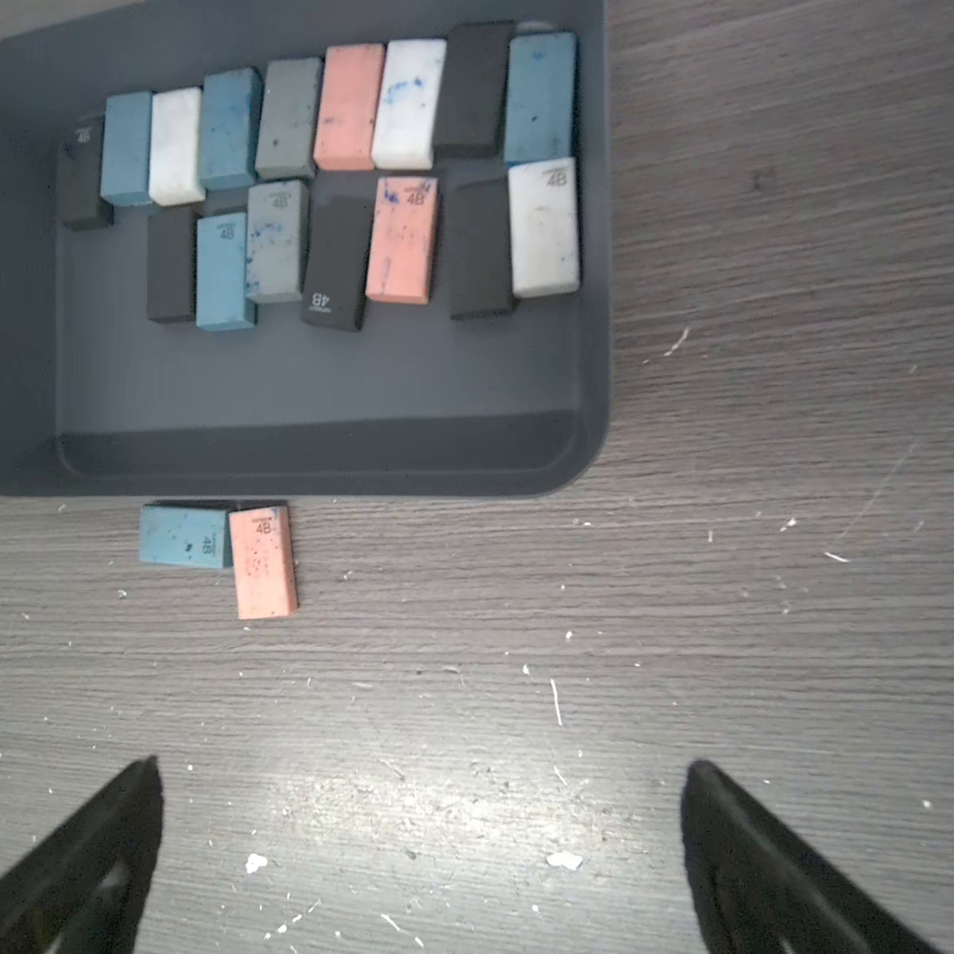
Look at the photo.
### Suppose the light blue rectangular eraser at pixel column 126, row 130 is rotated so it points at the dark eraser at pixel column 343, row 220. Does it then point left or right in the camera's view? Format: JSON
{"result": "right"}

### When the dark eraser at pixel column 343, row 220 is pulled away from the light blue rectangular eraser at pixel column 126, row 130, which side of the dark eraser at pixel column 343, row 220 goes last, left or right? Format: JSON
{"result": "left"}

